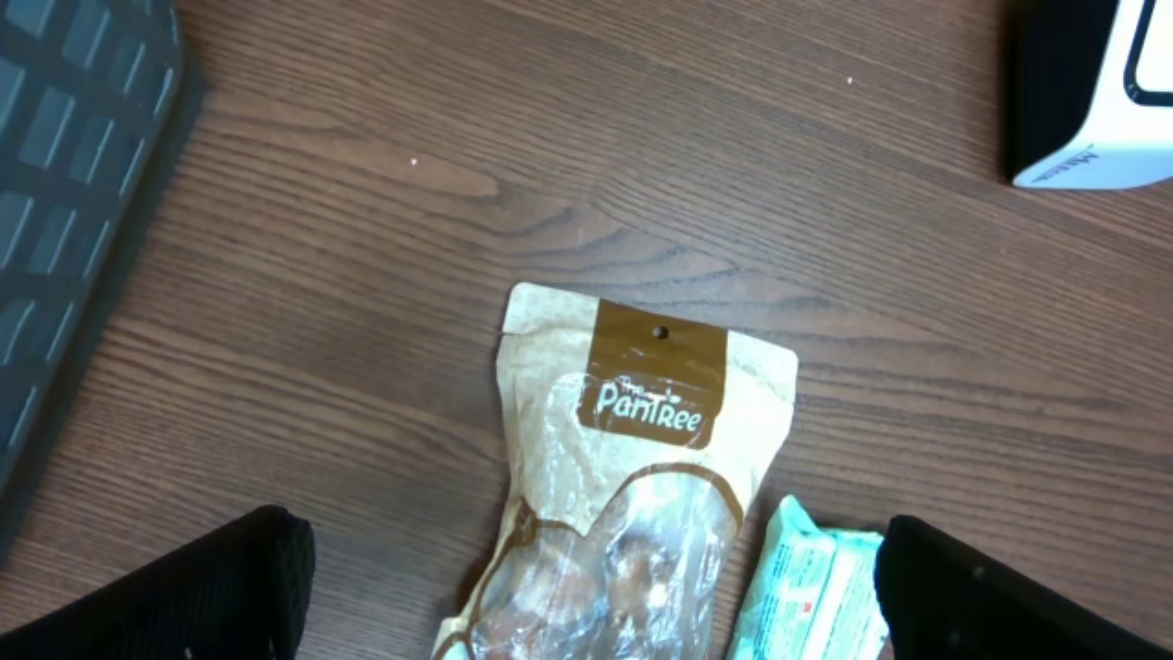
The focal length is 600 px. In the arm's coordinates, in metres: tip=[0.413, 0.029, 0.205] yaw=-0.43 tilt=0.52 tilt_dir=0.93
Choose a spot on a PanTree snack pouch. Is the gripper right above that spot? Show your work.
PanTree snack pouch: pixel (649, 395)
Where the gripper would land: (538, 423)
Gap right in the image ≈ 0.052 m
Gap up in the image ≈ 0.013 m
Image right, in the arm's axes = (cos(yaw), sin(yaw)) = (cos(-0.43), sin(-0.43)) = (0.909, -0.417)
Image up, in the arm's axes = (-sin(yaw), cos(yaw)) = (0.417, 0.909)
Move = gap right · image right + gap up · image up = 0.052 · (0.909, -0.417) + 0.013 · (0.417, 0.909) = (0.053, -0.010) m
New position = tip + move = (0.413, 0.029) + (0.053, -0.010) = (0.466, 0.019) m
Distance to move = √(0.053² + (-0.010)²) = 0.054 m
Lined up (within 0.02 m)? 0.054 ≥ 0.02, so no
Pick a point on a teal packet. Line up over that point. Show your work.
Teal packet: pixel (812, 620)
Where the gripper would land: (538, 423)
Gap right in the image ≈ 0.135 m
Gap up in the image ≈ -0.097 m
Image right, in the arm's axes = (cos(yaw), sin(yaw)) = (cos(-0.43), sin(-0.43)) = (0.909, -0.417)
Image up, in the arm's axes = (-sin(yaw), cos(yaw)) = (0.417, 0.909)
Move = gap right · image right + gap up · image up = 0.135 · (0.909, -0.417) + (-0.097) · (0.417, 0.909) = (0.082, -0.144) m
New position = tip + move = (0.413, 0.029) + (0.082, -0.144) = (0.495, -0.115) m
Distance to move = √(0.082² + (-0.144)²) = 0.166 m
Already lined up (within 0.02 m)? 0.166 ≥ 0.02, so no
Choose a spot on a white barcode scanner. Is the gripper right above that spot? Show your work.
White barcode scanner: pixel (1093, 48)
Where the gripper would land: (538, 423)
Gap right in the image ≈ 0.254 m
Gap up in the image ≈ 0.177 m
Image right, in the arm's axes = (cos(yaw), sin(yaw)) = (cos(-0.43), sin(-0.43)) = (0.909, -0.417)
Image up, in the arm's axes = (-sin(yaw), cos(yaw)) = (0.417, 0.909)
Move = gap right · image right + gap up · image up = 0.254 · (0.909, -0.417) + 0.177 · (0.417, 0.909) = (0.305, 0.055) m
New position = tip + move = (0.413, 0.029) + (0.305, 0.055) = (0.718, 0.084) m
Distance to move = √(0.305² + 0.055²) = 0.310 m
Lined up (within 0.02 m)? 0.310 ≥ 0.02, so no
